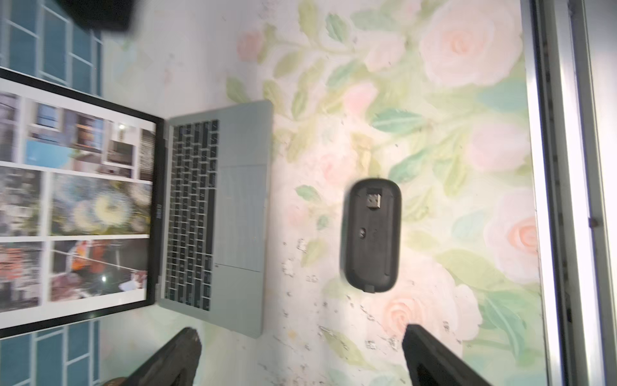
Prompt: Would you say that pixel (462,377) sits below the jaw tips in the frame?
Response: yes

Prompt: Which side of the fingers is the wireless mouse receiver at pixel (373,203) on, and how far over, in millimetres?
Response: 75 millimeters to the right

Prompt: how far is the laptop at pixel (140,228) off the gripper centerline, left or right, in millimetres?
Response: 258 millimeters to the left

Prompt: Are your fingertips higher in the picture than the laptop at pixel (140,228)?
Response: no

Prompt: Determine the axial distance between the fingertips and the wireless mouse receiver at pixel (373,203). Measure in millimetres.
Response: 139 millimeters

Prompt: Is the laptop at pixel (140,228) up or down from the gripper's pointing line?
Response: down

